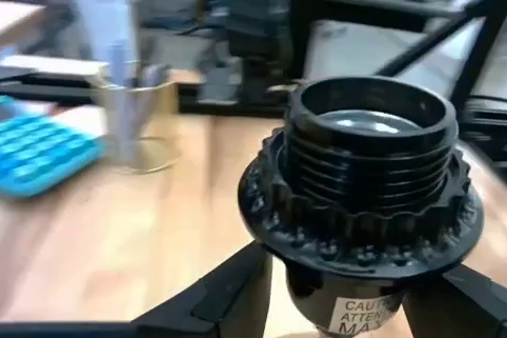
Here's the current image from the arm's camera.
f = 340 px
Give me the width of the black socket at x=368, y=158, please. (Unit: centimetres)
Close to 4.6 cm.
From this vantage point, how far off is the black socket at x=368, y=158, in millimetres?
It's about 66 mm away.
